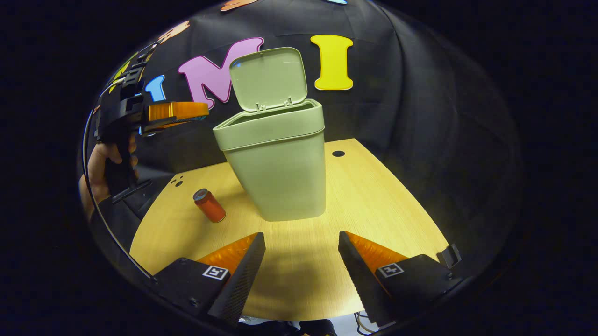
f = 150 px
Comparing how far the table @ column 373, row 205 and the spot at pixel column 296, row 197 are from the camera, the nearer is the spot at pixel column 296, row 197.
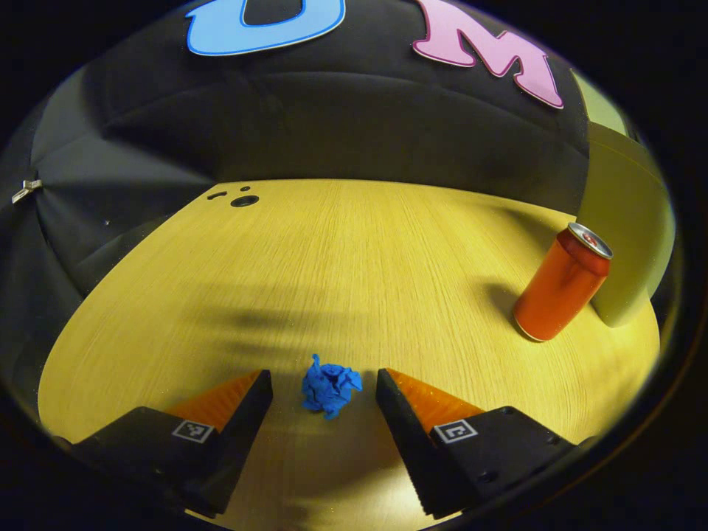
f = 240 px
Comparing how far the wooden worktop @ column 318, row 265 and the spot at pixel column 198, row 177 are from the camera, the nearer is the wooden worktop @ column 318, row 265.
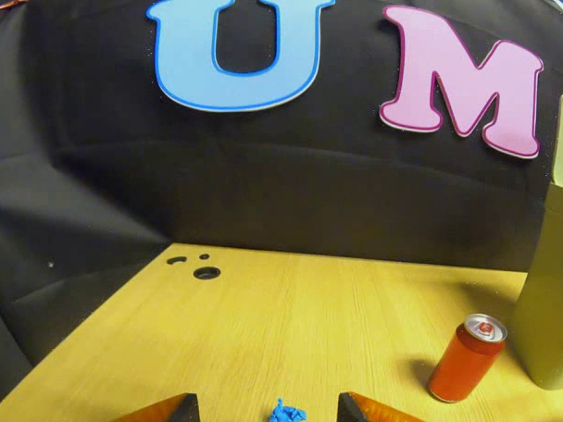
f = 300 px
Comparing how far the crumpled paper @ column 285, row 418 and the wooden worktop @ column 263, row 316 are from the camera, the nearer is the crumpled paper.
